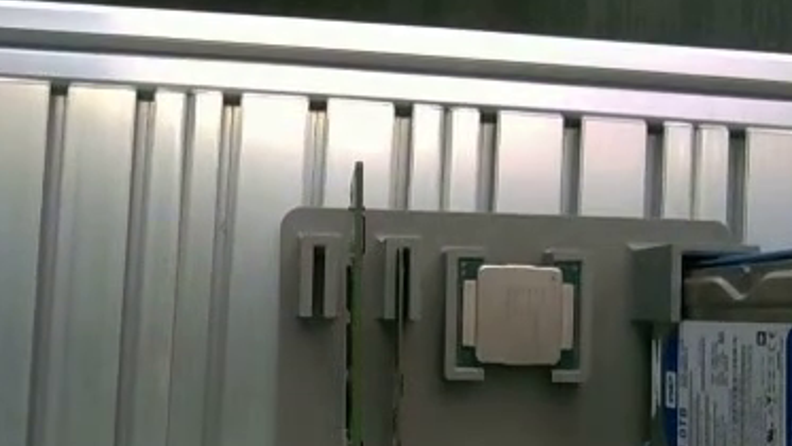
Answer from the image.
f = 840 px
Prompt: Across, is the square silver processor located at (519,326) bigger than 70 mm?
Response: No.

